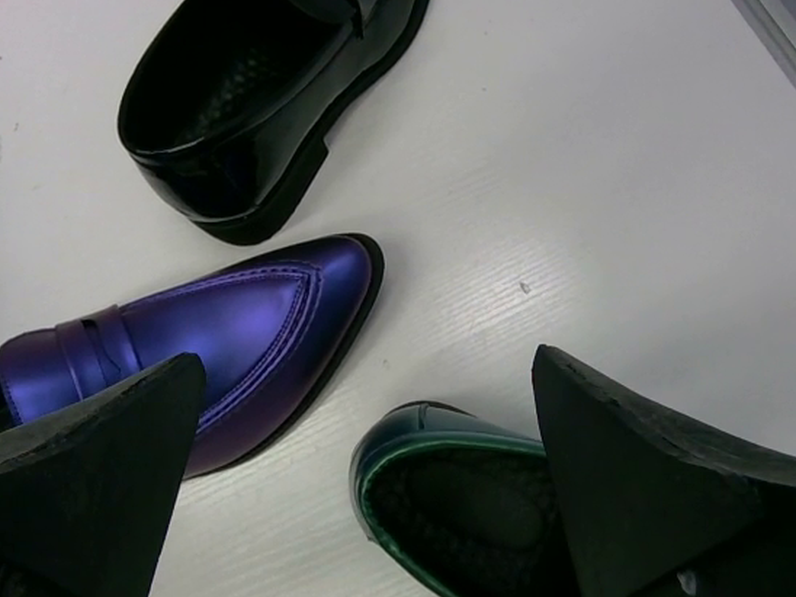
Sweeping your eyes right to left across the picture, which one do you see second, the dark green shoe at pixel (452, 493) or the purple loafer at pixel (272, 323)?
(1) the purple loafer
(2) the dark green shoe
(1) the purple loafer
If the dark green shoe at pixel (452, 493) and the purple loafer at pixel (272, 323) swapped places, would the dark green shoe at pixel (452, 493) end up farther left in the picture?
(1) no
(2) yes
(2) yes
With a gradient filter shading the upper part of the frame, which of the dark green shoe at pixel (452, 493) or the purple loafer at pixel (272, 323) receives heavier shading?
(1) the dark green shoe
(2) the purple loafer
(2) the purple loafer
